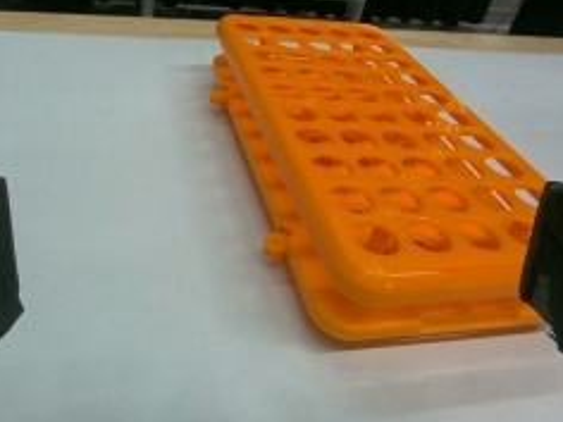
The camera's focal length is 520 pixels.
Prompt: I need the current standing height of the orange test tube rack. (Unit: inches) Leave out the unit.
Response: 2.0

